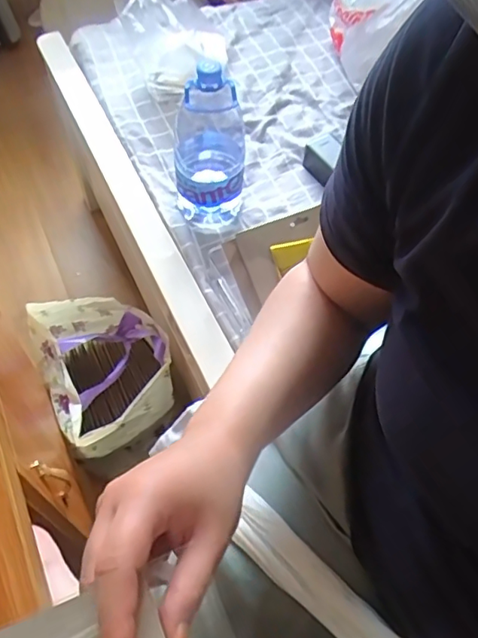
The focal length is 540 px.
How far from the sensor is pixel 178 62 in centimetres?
90.5

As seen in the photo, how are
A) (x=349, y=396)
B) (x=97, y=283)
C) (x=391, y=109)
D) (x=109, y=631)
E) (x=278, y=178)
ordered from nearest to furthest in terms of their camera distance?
(x=109, y=631), (x=391, y=109), (x=349, y=396), (x=278, y=178), (x=97, y=283)

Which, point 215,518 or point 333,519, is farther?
point 333,519

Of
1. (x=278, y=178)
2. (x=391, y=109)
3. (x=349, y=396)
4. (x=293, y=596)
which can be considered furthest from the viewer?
(x=278, y=178)

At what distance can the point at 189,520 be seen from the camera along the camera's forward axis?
11.36 inches

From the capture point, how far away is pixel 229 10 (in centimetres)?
110.3

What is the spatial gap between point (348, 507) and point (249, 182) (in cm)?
56.8

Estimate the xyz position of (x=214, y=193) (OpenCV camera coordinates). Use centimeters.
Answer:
(-3.5, -18.1, 78.4)

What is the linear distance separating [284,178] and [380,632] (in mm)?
665

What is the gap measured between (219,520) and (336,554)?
185 millimetres

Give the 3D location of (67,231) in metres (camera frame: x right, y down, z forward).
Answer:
(-0.443, -0.225, 1.399)

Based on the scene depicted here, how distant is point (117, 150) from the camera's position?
4.175 ft

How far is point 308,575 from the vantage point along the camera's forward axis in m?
0.44

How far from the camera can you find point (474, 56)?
0.23 metres

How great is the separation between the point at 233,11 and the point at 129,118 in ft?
1.22

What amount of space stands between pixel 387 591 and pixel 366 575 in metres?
0.02

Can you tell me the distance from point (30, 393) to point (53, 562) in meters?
0.45

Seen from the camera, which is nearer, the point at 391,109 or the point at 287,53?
the point at 391,109

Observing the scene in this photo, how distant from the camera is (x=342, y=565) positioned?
43.8 centimetres

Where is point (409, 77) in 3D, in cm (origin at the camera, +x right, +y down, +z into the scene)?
(8.3, -11.8, 26.5)

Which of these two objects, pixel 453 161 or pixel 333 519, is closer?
pixel 453 161

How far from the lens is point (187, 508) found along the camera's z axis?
28.7cm

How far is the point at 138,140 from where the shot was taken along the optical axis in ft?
2.96
